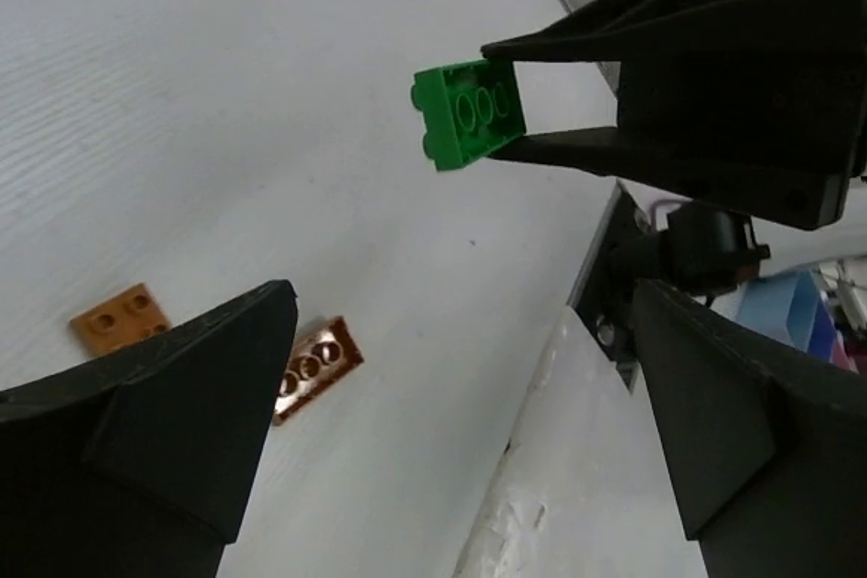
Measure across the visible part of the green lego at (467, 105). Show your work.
True span ≈ 3.1 cm
Edges: (459, 65), (478, 158)
Span in the image = √((478 - 459)² + (158 - 65)²) = 95 px
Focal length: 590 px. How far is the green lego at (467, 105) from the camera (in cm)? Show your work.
Depth = focal length · true span / span in the image = 590 · 3.1 / 95 = 19.3 cm
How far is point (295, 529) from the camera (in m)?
0.301
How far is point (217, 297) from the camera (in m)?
0.300
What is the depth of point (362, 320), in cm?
36.4
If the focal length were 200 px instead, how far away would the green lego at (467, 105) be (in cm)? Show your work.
Depth = focal length · true span / span in the image = 200 · 3.1 / 95 = 6.5 cm
